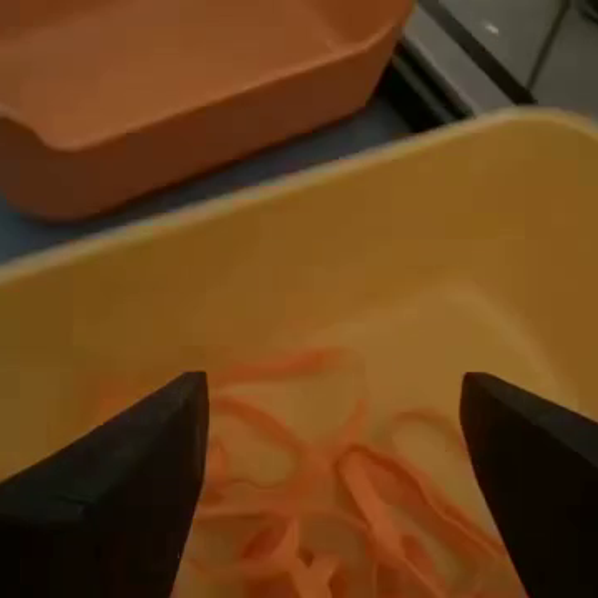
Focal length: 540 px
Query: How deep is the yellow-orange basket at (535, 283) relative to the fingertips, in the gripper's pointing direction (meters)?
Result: About 0.091 meters
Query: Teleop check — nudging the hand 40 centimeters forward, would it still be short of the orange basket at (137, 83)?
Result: No
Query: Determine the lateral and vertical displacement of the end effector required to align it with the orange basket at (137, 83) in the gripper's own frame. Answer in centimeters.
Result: 8.4 centimeters left / 6.3 centimeters up
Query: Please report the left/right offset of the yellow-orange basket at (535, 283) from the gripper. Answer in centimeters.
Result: 8.0 centimeters right
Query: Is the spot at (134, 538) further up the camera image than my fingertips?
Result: No
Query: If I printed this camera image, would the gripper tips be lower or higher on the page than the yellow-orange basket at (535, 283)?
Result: Lower
